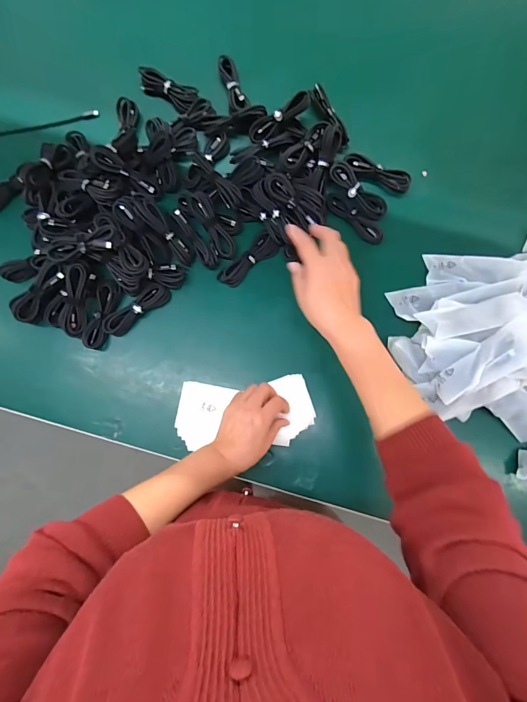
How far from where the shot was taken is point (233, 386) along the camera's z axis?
1.802 feet

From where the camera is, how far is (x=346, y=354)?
401 millimetres

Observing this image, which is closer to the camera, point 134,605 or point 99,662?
point 99,662

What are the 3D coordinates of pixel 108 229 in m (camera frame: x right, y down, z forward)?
(-0.224, -0.175, 0.501)

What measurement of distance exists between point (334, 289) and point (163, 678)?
0.36 m

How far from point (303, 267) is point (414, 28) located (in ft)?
2.23

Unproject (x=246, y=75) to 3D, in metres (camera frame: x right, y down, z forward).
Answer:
(-0.040, -0.650, 0.821)

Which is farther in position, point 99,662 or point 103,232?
point 103,232

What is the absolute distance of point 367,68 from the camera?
81.0cm

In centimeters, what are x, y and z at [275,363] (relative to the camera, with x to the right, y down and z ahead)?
(1.9, 2.0, 56.2)

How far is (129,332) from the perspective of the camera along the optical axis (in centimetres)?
56.1

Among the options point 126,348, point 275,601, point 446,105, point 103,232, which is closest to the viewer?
point 275,601

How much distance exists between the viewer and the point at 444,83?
740mm

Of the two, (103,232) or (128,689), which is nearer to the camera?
(128,689)

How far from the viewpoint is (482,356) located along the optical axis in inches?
18.18

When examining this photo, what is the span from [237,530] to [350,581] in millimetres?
81

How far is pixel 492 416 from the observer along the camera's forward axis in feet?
1.69

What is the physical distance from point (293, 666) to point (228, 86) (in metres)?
0.75

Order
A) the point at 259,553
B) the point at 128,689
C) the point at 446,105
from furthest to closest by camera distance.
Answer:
the point at 446,105 > the point at 259,553 > the point at 128,689

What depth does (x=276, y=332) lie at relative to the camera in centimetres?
56.3

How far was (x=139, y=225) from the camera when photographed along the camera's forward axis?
540 millimetres

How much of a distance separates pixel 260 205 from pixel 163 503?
1.451 ft

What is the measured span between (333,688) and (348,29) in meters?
1.07
